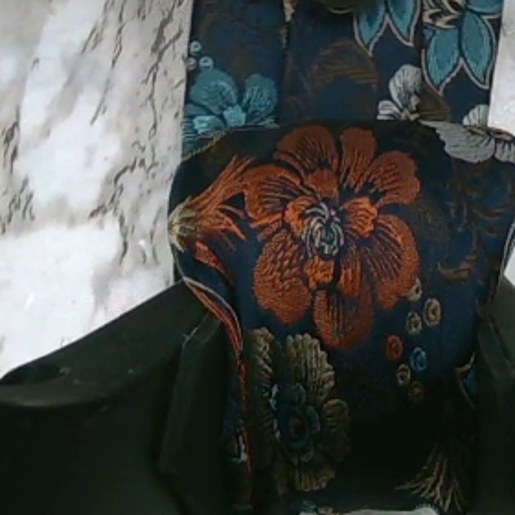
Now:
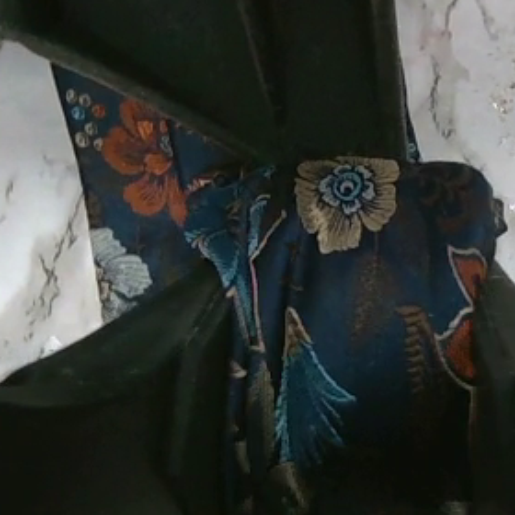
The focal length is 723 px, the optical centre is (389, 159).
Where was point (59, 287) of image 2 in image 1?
out of view
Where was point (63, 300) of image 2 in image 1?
out of view
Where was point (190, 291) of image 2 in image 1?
on the gripper
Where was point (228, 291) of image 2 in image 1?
on the gripper
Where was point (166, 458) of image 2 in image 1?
on the gripper
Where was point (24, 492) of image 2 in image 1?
on the gripper
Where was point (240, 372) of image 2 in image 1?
on the gripper
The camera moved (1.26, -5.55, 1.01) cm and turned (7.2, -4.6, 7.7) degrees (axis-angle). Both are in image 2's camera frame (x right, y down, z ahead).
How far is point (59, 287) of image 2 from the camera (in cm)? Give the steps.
In image 1: out of view, so can't triangulate
Depth: about 15.8 cm
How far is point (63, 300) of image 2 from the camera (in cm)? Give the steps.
In image 1: out of view, so can't triangulate
Depth: about 15.7 cm
